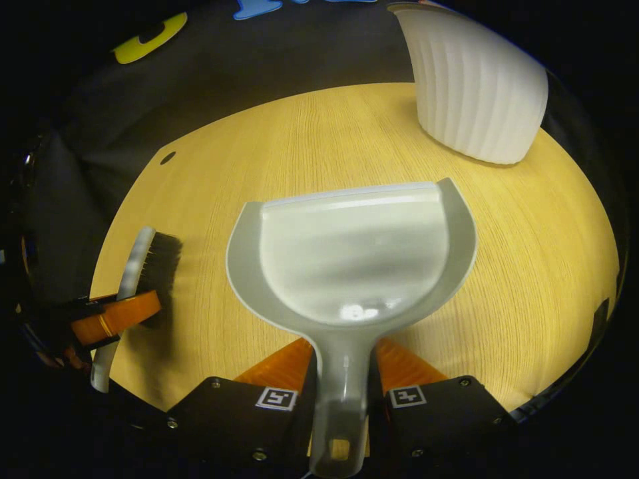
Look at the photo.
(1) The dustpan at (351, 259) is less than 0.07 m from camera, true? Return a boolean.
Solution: false
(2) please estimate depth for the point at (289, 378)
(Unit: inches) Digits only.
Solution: 3.4
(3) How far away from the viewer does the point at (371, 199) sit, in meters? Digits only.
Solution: 0.186
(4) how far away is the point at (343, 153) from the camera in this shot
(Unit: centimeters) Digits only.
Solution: 24.9
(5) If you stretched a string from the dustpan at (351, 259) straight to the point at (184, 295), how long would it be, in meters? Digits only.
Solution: 0.204
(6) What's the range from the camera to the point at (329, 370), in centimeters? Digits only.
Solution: 10.3
